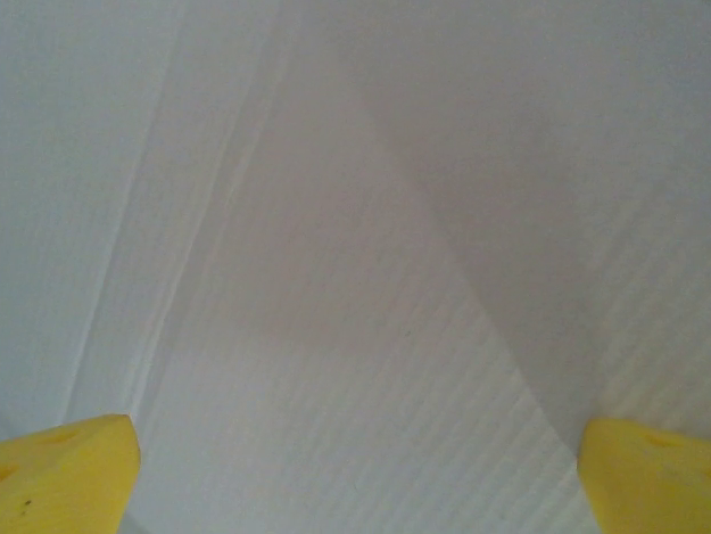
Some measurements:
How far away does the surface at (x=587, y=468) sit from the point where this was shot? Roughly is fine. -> 9 centimetres
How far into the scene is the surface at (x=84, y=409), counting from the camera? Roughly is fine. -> 15 centimetres
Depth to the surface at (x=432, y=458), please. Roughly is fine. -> 11 centimetres
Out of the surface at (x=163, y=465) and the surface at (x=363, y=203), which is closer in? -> the surface at (x=363, y=203)
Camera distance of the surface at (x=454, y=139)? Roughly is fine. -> 9 centimetres
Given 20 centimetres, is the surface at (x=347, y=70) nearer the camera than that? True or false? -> true
